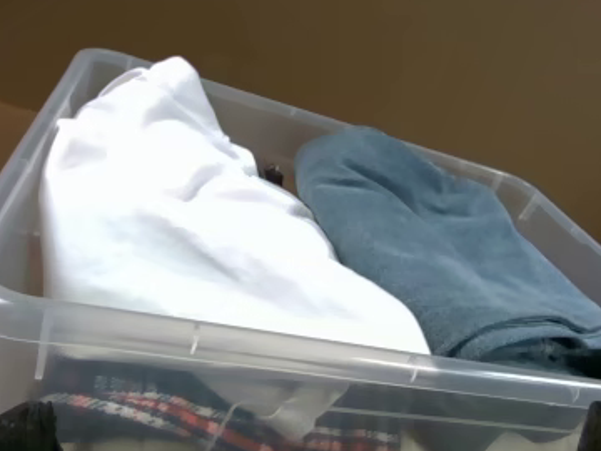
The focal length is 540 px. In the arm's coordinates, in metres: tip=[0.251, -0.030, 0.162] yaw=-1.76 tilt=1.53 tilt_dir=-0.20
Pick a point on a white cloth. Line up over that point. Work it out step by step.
White cloth: at (181, 241)
Spot straight below the gripper: below the picture
Offset right in the picture ≈ -0.044 m
Offset up in the picture ≈ 0.132 m
Picture right, in the arm's axes = (cos(yaw), sin(yaw)) = (cos(-1.76), sin(-1.76)) = (-0.188, -0.982)
Picture up, in the arm's axes = (-sin(yaw), cos(yaw)) = (0.982, -0.188)
Move = offset right × picture right + offset up × picture up = -0.044 × (-0.188, -0.982) + 0.132 × (0.982, -0.188) = (0.138, 0.018) m
Goal = tip + move = (0.251, -0.030) + (0.138, 0.018) = (0.389, -0.012) m
Distance to move = √(0.138² + 0.018²) = 0.139 m
Lined up already (within 0.02 m)? 0.139 ≥ 0.02, so no
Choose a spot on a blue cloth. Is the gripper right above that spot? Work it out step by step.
Blue cloth: at (418, 228)
Spot straight below the gripper: below the picture
Offset right in the picture ≈ 0.085 m
Offset up in the picture ≈ 0.238 m
Picture right, in the arm's axes = (cos(yaw), sin(yaw)) = (cos(-1.76), sin(-1.76)) = (-0.188, -0.982)
Picture up, in the arm's axes = (-sin(yaw), cos(yaw)) = (0.982, -0.188)
Move = offset right × picture right + offset up × picture up = 0.085 × (-0.188, -0.982) + 0.238 × (0.982, -0.188) = (0.218, -0.128) m
Goal = tip + move = (0.251, -0.030) + (0.218, -0.128) = (0.469, -0.158) m
Distance to move = √(0.218² + (-0.128)²) = 0.253 m
Lined up (within 0.02 m)? 0.253 ≥ 0.02, so no
